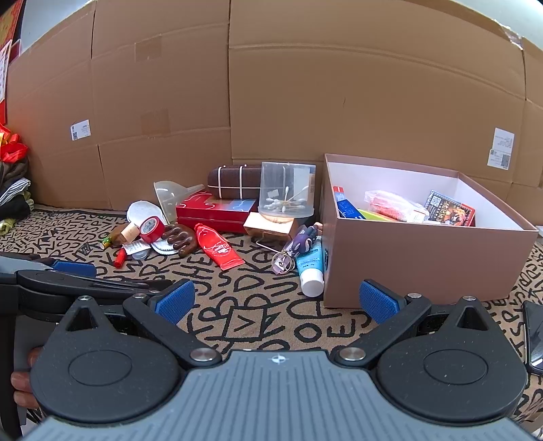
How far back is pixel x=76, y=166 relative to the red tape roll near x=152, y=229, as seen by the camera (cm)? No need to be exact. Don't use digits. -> eleven centimetres
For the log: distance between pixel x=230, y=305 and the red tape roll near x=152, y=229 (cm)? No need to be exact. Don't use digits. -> twenty-one centimetres
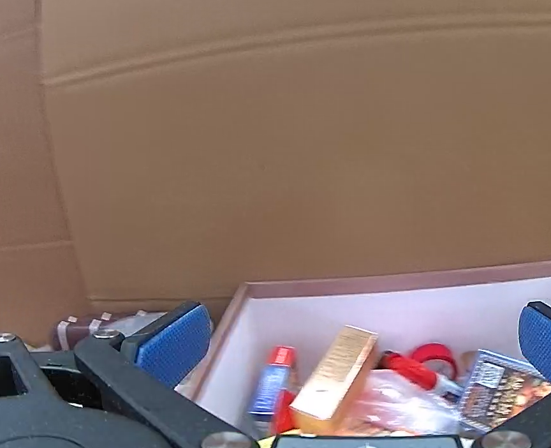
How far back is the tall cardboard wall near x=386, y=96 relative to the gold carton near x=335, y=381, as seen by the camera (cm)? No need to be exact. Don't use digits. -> six centimetres
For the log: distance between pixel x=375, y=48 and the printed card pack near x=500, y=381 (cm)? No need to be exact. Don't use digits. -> twenty-seven centimetres
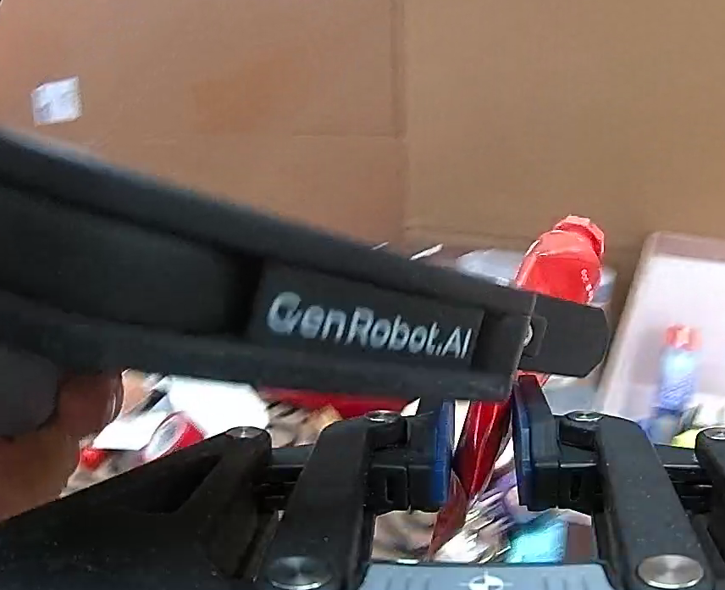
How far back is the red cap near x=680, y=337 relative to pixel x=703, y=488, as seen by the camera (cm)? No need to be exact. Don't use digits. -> twenty-eight centimetres
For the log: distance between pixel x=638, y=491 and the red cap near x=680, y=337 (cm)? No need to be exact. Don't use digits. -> thirty-four centimetres
